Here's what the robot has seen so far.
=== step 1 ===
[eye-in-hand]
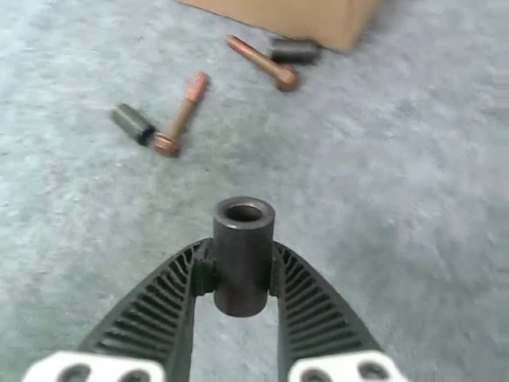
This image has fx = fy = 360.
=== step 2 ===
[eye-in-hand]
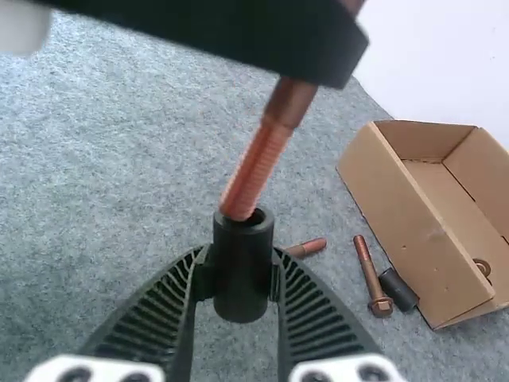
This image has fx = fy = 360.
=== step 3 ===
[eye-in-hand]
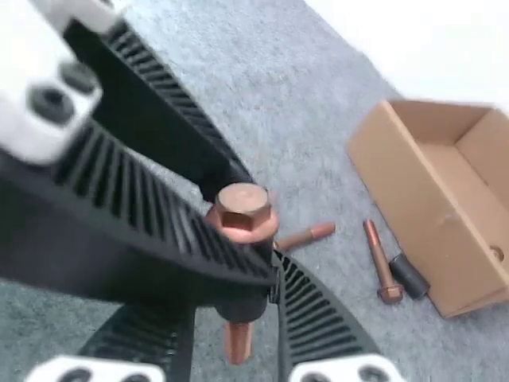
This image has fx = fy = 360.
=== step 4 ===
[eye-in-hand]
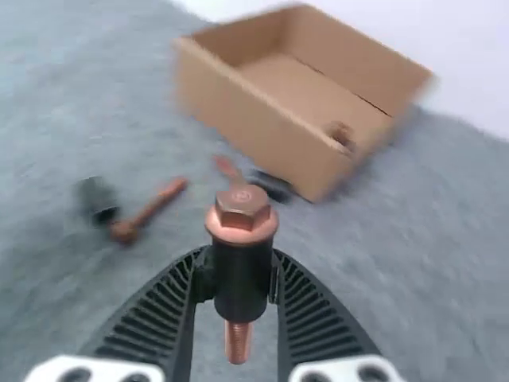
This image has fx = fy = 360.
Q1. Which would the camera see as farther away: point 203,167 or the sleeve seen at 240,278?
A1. From the camera's viewpoint, the farther of point 203,167 and the sleeve seen at 240,278 is point 203,167.

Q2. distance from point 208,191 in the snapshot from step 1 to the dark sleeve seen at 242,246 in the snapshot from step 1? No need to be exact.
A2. The Euclidean distance from point 208,191 in the snapshot from step 1 to the dark sleeve seen at 242,246 in the snapshot from step 1 measures 15 cm.

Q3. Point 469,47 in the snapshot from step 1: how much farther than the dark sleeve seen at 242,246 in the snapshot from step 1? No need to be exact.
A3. The depth of point 469,47 in the snapshot from step 1 exceeds that of the dark sleeve seen at 242,246 in the snapshot from step 1 by 16 cm.

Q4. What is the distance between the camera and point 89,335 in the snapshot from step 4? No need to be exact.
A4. The distance from the camera to point 89,335 in the snapshot from step 4 is 22 cm.

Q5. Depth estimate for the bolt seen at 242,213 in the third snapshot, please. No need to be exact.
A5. The camera is separated from the bolt seen at 242,213 in the third snapshot by 9 cm.

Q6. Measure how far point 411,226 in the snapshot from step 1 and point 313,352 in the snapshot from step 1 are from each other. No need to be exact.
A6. The actual distance between point 411,226 in the snapshot from step 1 and point 313,352 in the snapshot from step 1 is close to 16 cm.

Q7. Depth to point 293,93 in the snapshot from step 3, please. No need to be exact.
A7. Relative to the camera, point 293,93 in the snapshot from step 3 sits at a depth of 41 cm.

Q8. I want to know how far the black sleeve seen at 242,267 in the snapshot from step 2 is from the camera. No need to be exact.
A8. The distance from the camera to the black sleeve seen at 242,267 in the snapshot from step 2 is 11 cm.

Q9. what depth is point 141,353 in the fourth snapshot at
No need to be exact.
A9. The photo places point 141,353 in the fourth snapshot at a depth of 8 cm.

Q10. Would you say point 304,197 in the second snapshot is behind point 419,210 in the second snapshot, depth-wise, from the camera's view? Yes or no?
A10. Yes.

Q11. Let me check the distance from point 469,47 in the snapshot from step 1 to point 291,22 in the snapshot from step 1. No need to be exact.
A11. A straight line from point 469,47 in the snapshot from step 1 to point 291,22 in the snapshot from step 1 would be 13 cm long.

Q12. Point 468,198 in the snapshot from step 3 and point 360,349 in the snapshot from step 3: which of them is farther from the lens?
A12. Between point 468,198 in the snapshot from step 3 and point 360,349 in the snapshot from step 3, the one lying at greater depth is point 468,198 in the snapshot from step 3.

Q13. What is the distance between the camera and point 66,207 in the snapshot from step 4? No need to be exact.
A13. Point 66,207 in the snapshot from step 4 lies at roughly 27 cm from the camera.

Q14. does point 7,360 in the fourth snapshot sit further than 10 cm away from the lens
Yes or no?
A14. Yes.

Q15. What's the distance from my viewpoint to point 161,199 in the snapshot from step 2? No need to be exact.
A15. The depth of point 161,199 in the snapshot from step 2 is 29 cm.

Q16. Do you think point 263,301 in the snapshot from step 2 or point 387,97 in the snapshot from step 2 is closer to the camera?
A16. Of point 263,301 in the snapshot from step 2 and point 387,97 in the snapshot from step 2, the lower depth value goes to point 263,301 in the snapshot from step 2.

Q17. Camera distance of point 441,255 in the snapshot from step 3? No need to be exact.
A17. In camera coordinates, point 441,255 in the snapshot from step 3 has a depth of 29 cm.

